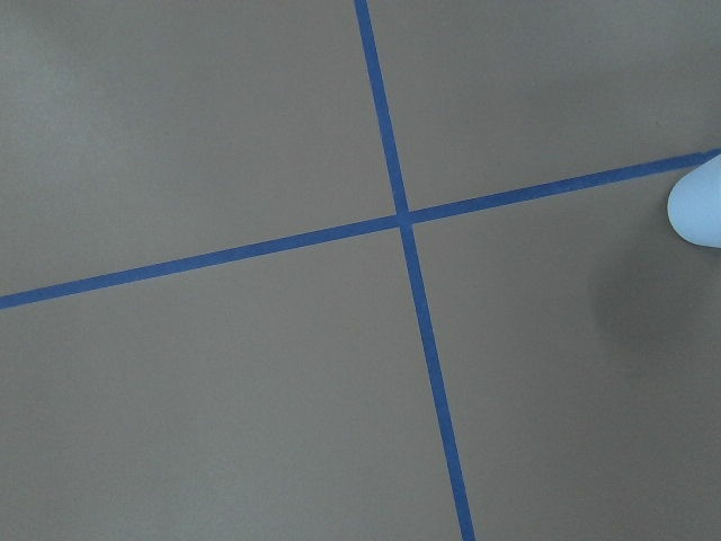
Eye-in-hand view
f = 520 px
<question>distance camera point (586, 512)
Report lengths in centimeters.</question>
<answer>around 40.2 centimeters</answer>
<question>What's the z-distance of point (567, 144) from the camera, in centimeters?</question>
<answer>around 40.8 centimeters</answer>
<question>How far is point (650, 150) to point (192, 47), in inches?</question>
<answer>around 14.6 inches</answer>
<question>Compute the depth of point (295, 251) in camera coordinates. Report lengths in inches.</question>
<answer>around 16.4 inches</answer>
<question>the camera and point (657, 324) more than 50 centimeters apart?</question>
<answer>nope</answer>
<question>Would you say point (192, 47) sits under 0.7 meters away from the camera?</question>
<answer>yep</answer>
